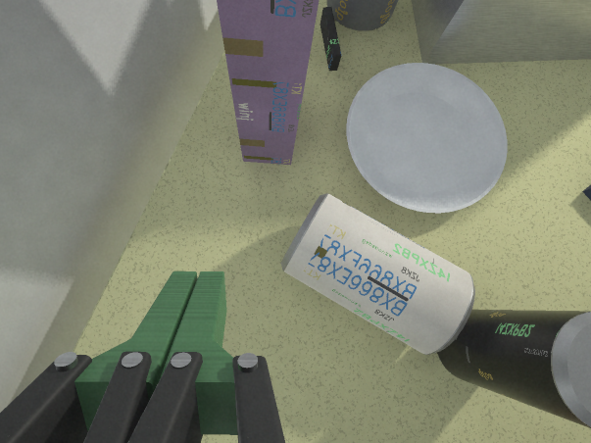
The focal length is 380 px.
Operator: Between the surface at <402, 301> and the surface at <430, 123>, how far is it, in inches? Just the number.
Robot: 7
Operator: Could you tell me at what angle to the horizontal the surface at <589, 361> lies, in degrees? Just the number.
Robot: 0
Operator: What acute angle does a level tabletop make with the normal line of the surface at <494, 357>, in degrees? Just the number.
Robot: 0
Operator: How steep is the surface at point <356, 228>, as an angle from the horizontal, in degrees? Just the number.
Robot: 23
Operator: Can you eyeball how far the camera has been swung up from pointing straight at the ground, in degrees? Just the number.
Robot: 13
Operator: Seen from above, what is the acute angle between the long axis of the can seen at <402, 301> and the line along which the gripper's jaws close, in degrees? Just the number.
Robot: 30
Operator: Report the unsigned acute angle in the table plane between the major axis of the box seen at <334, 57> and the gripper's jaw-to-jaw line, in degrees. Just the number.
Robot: 82
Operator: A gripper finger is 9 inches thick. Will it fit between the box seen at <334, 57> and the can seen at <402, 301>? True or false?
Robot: False.
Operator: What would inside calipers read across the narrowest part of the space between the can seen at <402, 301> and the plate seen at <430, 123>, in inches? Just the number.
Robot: 1
